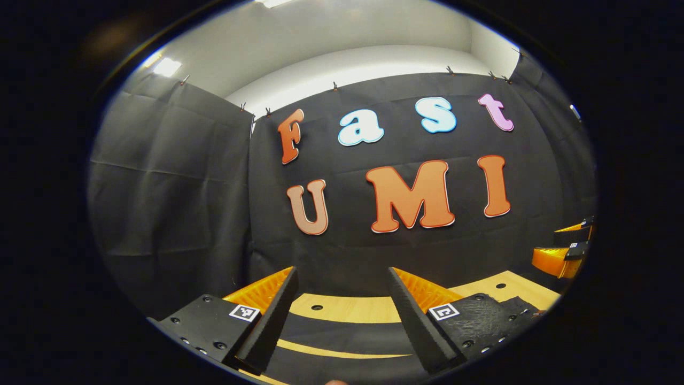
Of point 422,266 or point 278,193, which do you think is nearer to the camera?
point 422,266

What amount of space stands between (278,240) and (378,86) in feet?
4.223

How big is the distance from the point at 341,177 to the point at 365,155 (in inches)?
7.04

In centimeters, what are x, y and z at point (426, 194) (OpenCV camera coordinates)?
(38.3, 0.0, 70.1)

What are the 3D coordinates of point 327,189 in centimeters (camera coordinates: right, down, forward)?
(-7.7, -3.6, 91.8)

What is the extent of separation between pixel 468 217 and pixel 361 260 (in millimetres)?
558

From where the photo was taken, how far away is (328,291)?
2.736ft

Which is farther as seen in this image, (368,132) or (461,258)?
(368,132)

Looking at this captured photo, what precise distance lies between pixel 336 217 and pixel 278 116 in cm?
103.6

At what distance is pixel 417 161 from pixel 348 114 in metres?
0.529

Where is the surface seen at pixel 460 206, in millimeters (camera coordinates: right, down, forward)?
(515, 55, 611)

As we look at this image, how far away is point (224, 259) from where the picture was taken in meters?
0.823

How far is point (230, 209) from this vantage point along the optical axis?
3.200 feet

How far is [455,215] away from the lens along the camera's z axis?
623 millimetres

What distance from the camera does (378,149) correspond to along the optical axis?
843mm

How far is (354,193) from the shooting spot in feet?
2.807

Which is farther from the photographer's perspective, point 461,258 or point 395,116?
point 395,116

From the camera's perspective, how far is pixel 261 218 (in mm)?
1044

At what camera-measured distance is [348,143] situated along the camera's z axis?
910mm

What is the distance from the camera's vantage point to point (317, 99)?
1055 mm

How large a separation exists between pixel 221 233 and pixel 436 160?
131.1 cm
